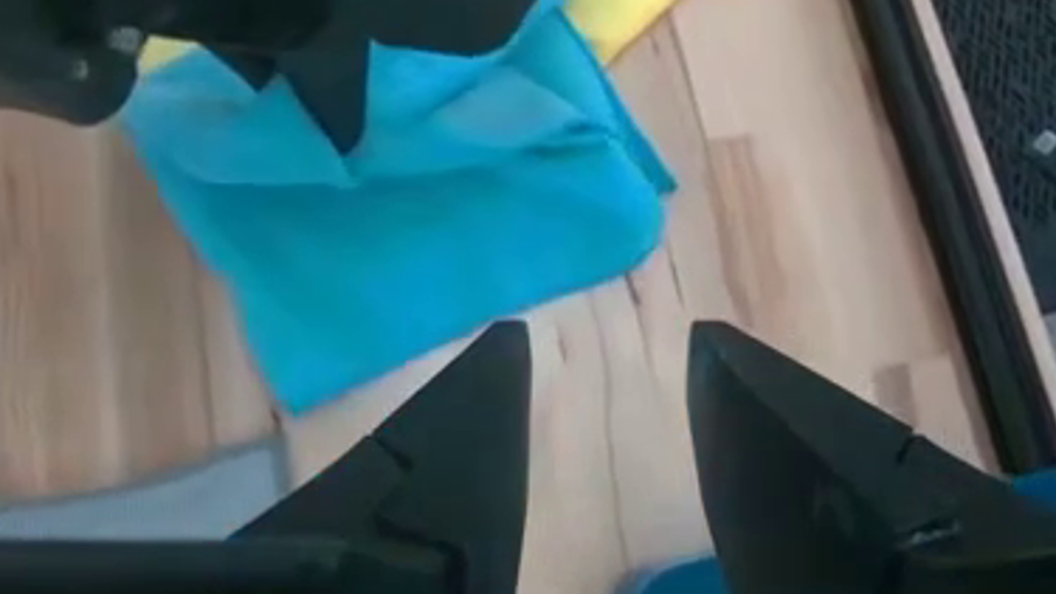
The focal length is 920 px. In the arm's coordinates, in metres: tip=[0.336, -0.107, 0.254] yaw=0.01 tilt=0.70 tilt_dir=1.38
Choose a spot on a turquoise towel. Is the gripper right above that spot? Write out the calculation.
Turquoise towel: at (384, 246)
Where the gripper would land: (433, 455)
Error right in the picture ≈ -0.024 m
Error up in the picture ≈ 0.082 m
Picture right, in the arm's axes = (cos(yaw), sin(yaw)) = (cos(0.01), sin(0.01)) = (1.000, 0.010)
Picture up, in the arm's axes = (-sin(yaw), cos(yaw)) = (-0.010, 1.000)
Move = error right × picture right + error up × picture up = -0.024 × (1.000, 0.010) + 0.082 × (-0.010, 1.000) = (-0.025, 0.082) m
Target = tip + move = (0.336, -0.107) + (-0.025, 0.082) = (0.311, -0.025) m
Distance to move = √((-0.025)² + 0.082²) = 0.086 m
Lined up (within 0.02 m)? 0.086 ≥ 0.02, so no
